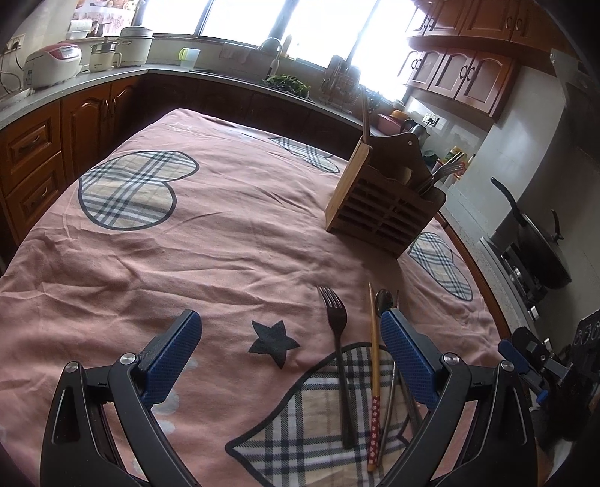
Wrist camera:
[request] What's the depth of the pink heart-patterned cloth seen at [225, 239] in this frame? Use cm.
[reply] Roughly 24.9 centimeters
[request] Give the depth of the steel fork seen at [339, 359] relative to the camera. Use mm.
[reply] Roughly 193 millimeters
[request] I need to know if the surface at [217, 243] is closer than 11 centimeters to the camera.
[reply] Nope
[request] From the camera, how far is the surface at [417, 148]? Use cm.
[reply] Roughly 30.1 centimeters
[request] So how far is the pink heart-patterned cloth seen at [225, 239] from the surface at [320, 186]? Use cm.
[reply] Roughly 25.4 centimeters
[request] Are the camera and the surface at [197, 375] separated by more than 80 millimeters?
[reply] Yep
